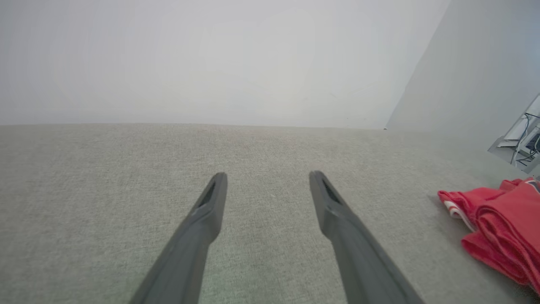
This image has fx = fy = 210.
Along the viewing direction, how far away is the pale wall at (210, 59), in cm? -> Somewhere near 44.3 centimetres.
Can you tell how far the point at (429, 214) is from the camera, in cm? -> Looks like 22.2 centimetres.
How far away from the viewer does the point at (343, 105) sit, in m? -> I'd say 0.628 metres.
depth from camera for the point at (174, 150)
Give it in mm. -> 251 millimetres from the camera.
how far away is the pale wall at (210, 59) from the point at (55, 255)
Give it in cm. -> Around 40.3 centimetres.
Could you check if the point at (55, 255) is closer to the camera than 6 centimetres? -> No
